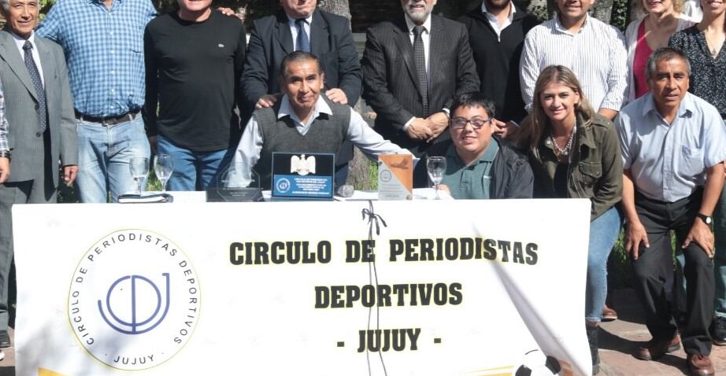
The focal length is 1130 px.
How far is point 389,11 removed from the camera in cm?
1415

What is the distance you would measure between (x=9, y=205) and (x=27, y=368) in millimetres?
1530

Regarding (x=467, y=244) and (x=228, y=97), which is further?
(x=228, y=97)

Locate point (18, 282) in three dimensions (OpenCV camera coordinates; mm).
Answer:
(-1449, 396, 4834)

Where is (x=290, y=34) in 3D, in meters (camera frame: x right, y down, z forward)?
(-0.41, -0.89, 6.52)

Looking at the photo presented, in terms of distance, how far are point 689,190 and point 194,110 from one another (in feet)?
9.13

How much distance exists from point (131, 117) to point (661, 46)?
306 cm

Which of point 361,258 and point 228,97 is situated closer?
point 361,258

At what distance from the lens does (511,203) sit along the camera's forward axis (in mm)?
5060

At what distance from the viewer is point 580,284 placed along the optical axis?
5142 millimetres

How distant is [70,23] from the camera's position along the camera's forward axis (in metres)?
6.46

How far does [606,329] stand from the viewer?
263 inches

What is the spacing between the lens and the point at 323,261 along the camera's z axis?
197 inches

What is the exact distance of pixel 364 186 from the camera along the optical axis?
962 cm

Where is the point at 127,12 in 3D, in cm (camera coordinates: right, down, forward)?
(-136, -101, 655)

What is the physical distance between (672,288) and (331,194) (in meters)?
2.11

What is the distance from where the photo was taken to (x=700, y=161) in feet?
19.1

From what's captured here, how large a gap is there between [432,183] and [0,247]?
2.41 meters

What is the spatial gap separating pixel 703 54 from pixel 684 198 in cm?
85

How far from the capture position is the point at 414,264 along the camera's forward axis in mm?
5059

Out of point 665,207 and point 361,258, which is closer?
point 361,258
